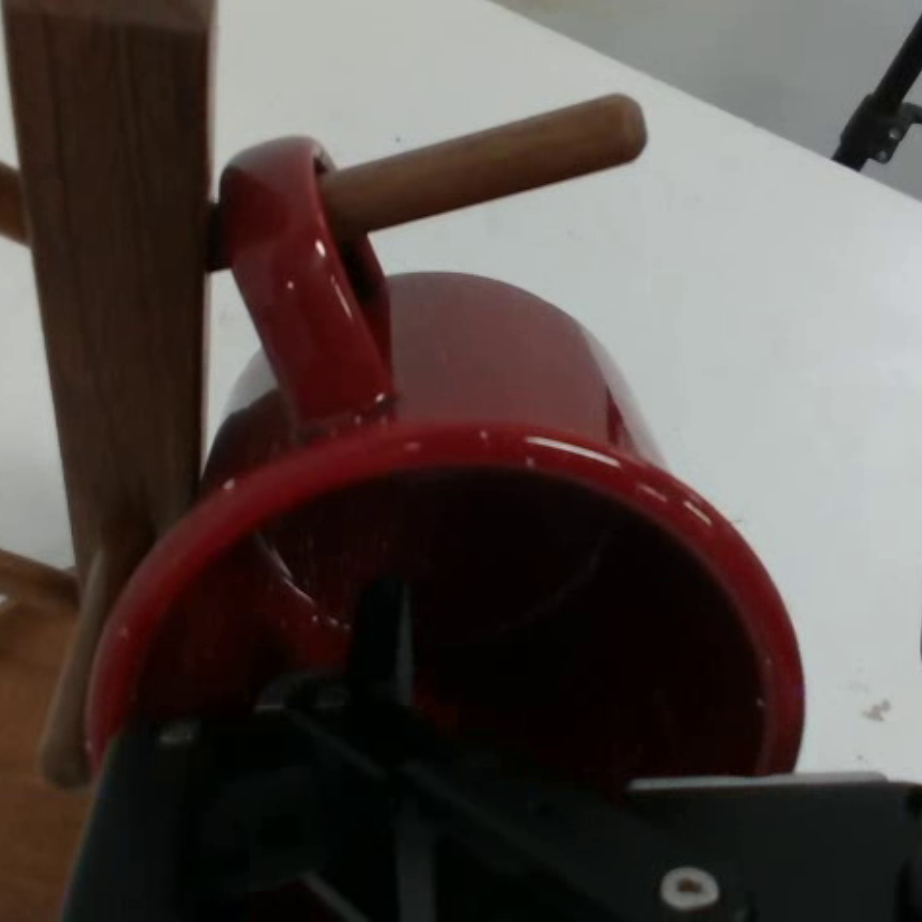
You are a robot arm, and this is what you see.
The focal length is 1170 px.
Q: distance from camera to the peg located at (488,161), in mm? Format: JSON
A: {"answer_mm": 151}
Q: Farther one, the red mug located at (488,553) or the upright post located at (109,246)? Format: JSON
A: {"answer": "red mug"}
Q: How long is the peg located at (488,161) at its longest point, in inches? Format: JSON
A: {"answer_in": 1.7}
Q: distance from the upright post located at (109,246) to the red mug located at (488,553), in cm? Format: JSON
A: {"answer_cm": 12.1}
